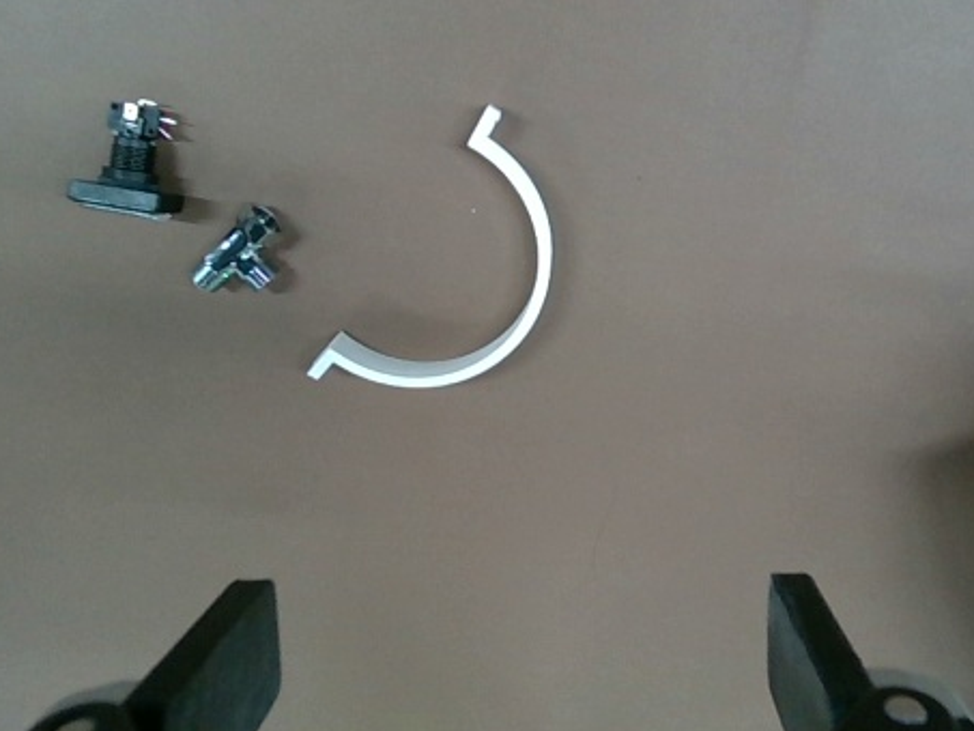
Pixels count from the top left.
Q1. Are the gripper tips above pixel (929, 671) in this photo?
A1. yes

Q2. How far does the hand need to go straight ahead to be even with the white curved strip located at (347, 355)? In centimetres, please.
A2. 34.3 centimetres

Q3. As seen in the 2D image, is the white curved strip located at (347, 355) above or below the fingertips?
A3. above

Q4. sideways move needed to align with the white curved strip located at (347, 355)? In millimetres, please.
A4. 133 millimetres left

